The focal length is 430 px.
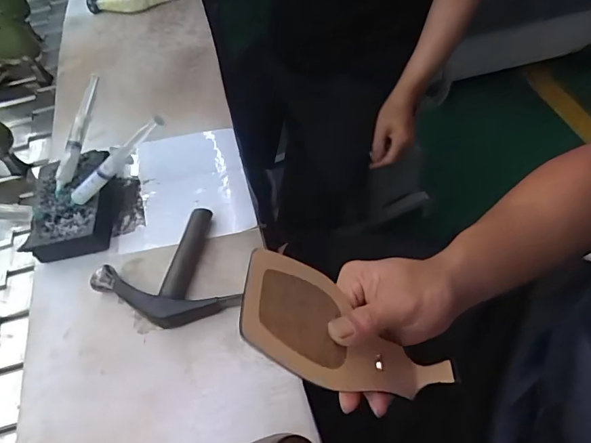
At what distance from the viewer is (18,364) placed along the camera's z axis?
471 mm

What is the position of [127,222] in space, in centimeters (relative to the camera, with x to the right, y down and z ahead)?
(-19.6, 0.1, 50.1)

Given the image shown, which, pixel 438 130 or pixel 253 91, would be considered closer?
pixel 253 91

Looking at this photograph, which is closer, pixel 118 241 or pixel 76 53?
pixel 118 241

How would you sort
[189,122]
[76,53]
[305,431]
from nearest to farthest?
[305,431]
[189,122]
[76,53]

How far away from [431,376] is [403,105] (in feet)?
1.71

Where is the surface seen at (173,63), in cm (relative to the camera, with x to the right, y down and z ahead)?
(-19.3, -24.9, 67.8)

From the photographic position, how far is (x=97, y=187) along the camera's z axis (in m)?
0.46

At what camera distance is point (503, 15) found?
1.31 metres

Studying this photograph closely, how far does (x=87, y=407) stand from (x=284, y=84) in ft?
2.92

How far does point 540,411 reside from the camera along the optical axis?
0.38m

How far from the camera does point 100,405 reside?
38.0 cm

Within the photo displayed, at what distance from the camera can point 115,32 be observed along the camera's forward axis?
779 mm

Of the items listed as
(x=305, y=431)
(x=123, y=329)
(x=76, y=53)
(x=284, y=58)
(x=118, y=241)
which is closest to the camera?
(x=305, y=431)

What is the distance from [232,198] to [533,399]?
0.37m

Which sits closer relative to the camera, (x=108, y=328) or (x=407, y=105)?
(x=108, y=328)

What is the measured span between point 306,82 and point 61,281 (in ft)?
2.62

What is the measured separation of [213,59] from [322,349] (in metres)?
0.53

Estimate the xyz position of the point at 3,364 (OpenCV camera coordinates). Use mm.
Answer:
(-320, 157, 472)

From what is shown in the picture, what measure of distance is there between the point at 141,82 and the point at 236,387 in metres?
0.49

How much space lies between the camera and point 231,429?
1.190 ft

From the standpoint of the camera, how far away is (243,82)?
104.9cm

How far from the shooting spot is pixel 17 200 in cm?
63.0
